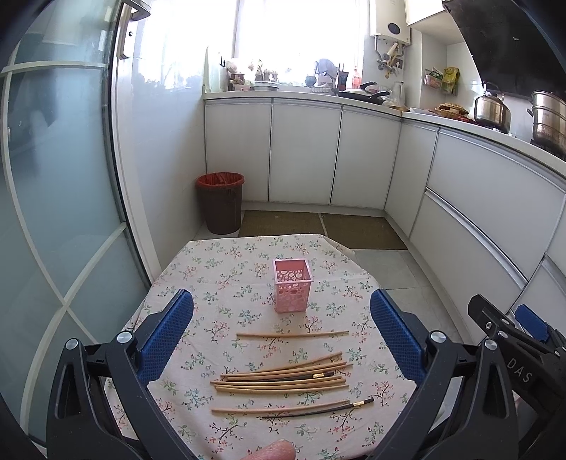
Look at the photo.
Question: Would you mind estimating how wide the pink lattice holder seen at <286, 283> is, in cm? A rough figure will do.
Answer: 7 cm.

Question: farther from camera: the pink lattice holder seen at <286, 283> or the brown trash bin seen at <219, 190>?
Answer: The brown trash bin.

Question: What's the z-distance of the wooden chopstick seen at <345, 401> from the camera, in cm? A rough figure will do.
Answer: 29 cm.

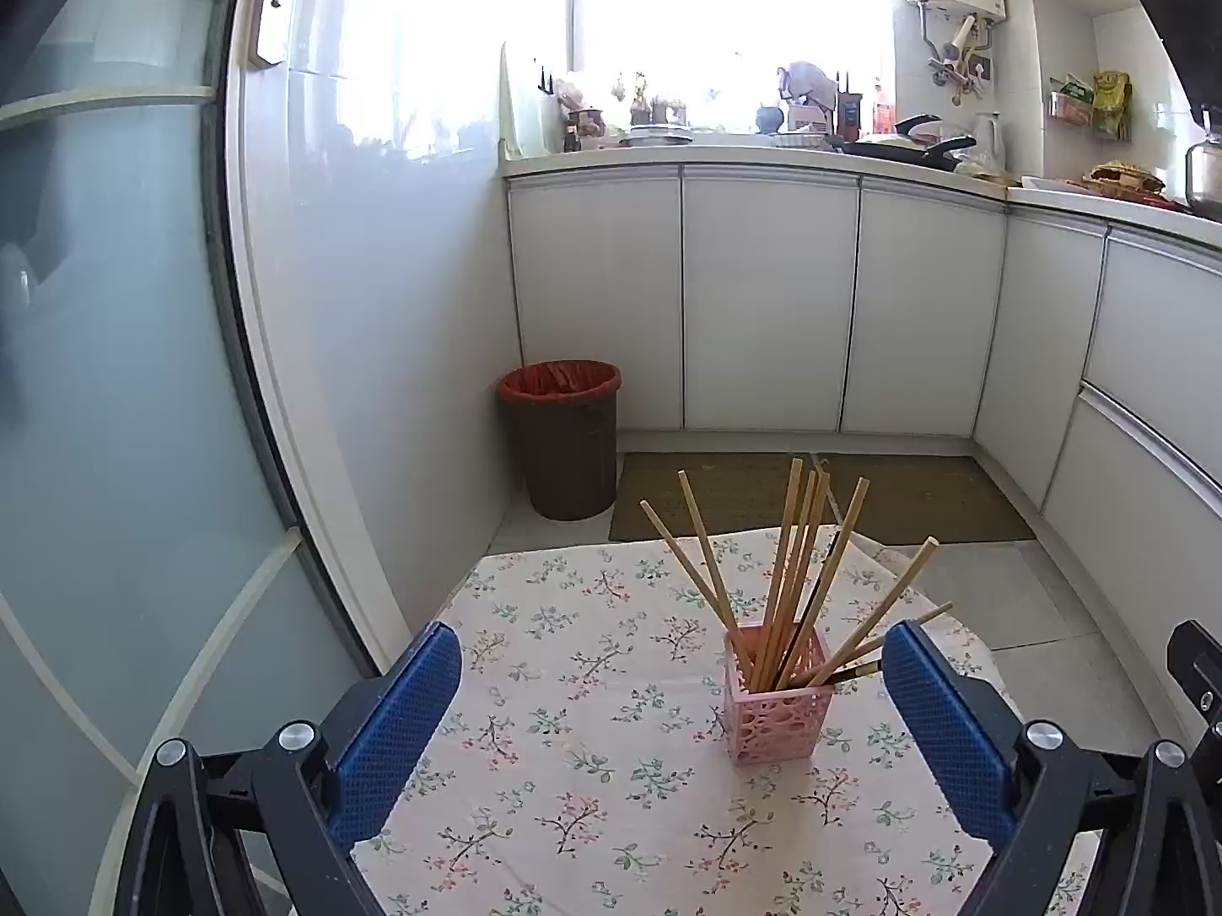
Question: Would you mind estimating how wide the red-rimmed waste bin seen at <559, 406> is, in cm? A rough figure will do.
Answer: 23 cm.

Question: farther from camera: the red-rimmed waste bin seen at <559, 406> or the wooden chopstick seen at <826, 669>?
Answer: The red-rimmed waste bin.

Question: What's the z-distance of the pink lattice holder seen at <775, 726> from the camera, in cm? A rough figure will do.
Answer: 35 cm.

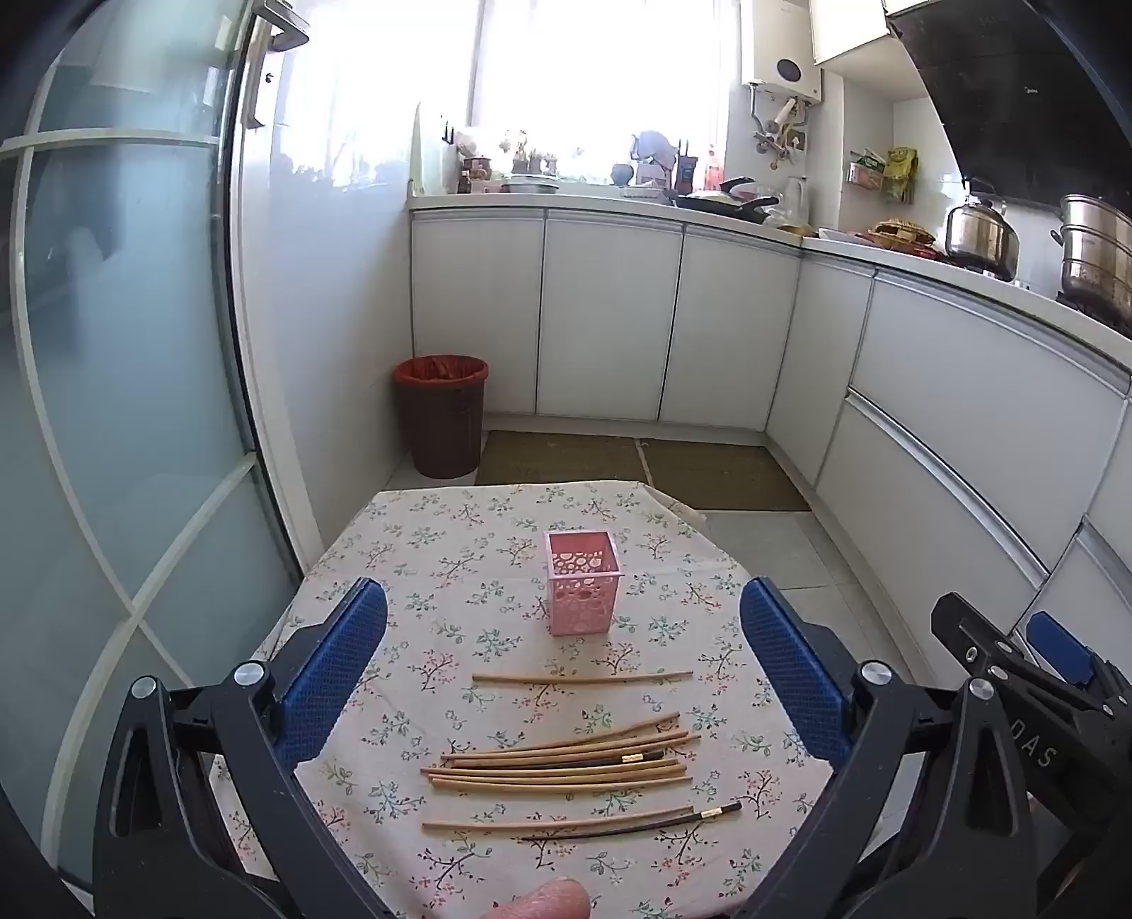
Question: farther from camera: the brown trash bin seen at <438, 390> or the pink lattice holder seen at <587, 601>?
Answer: The brown trash bin.

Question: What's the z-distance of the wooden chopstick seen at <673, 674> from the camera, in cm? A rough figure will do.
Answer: 43 cm.

